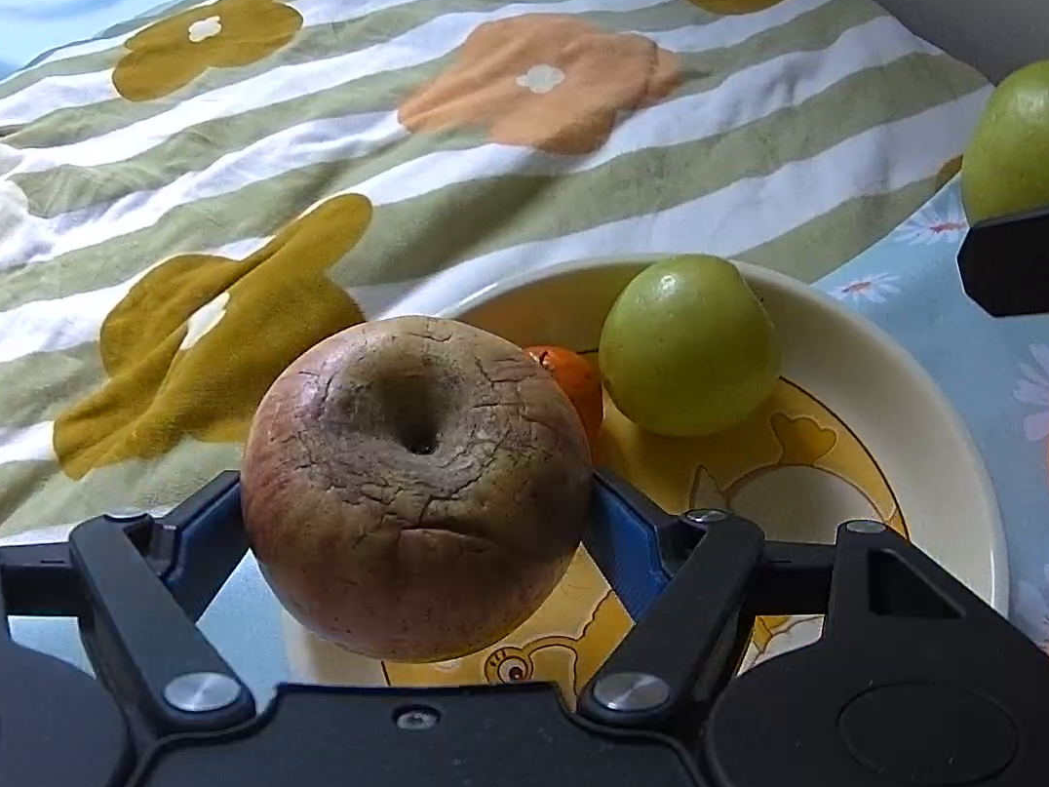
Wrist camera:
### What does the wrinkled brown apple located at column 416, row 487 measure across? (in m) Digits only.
0.062

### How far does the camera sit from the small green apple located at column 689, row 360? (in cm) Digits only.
19.2

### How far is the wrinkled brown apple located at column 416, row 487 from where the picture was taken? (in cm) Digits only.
11.6

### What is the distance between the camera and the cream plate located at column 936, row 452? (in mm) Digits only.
172

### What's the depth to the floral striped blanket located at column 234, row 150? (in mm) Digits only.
717

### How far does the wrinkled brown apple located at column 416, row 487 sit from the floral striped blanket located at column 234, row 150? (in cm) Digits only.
66.0

